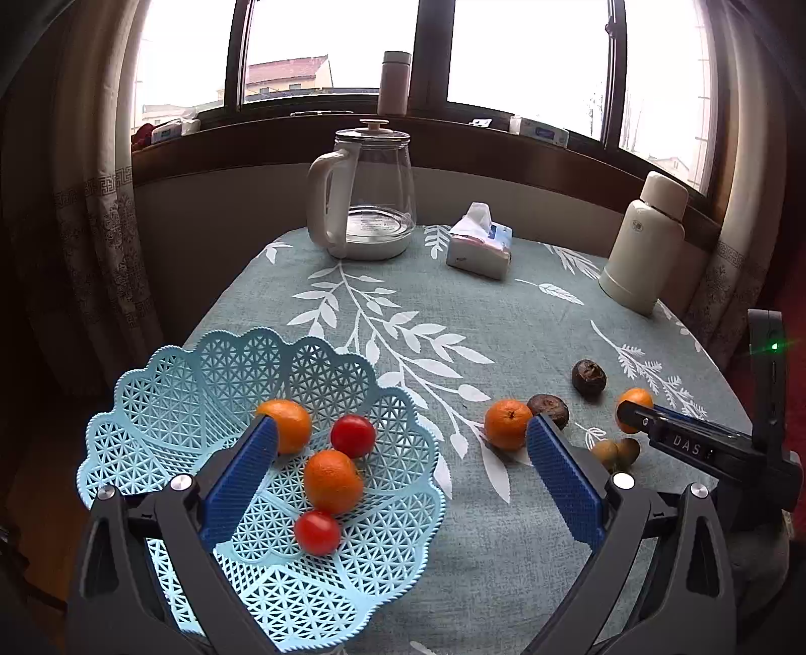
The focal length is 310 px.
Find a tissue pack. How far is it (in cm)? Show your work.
Position in the image: (479, 246)
Endpoints: (450, 229), (511, 247)
Apparent size = √((511 - 450)² + (247 - 229)²) = 64 px
Actual size ≈ 9.5 cm
Distance from the camera = focal length · actual size / apparent size = 310 · 9.5 / 64 = 46.0 cm
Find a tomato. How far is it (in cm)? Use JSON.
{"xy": [317, 533], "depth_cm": 13.9}
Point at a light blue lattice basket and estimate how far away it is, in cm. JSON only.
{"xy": [180, 408], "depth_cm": 18.2}
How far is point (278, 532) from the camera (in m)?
0.149
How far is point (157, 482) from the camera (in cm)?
13.8
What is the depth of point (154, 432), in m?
0.157
